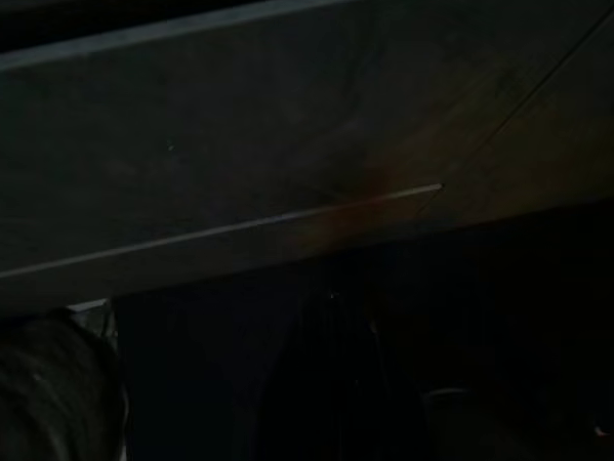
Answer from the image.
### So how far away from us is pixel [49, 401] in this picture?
I'd estimate 0.559 meters.

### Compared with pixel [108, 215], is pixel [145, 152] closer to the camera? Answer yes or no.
yes

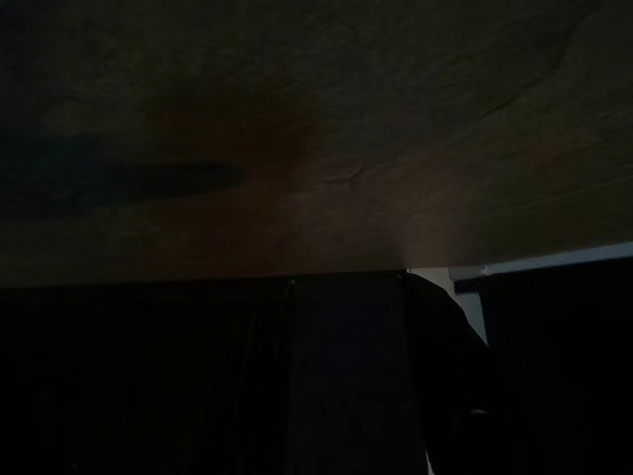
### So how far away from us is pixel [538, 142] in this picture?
I'd estimate 0.151 meters.

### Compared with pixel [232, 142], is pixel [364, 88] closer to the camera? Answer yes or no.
yes

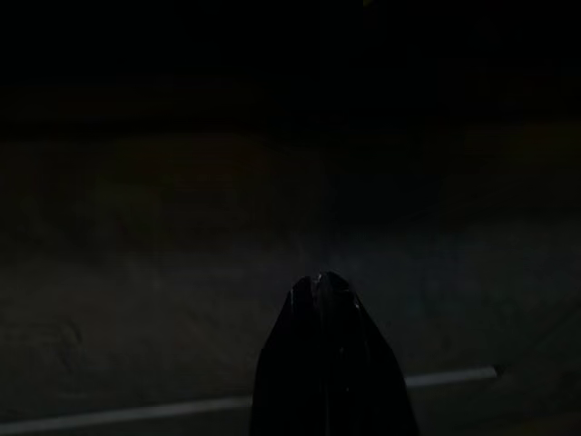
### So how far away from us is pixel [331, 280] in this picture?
I'd estimate 0.096 meters.

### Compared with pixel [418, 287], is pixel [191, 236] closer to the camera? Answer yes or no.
yes

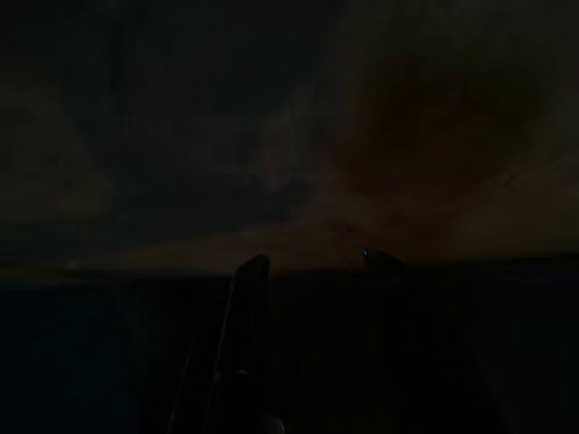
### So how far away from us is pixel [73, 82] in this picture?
I'd estimate 0.094 meters.

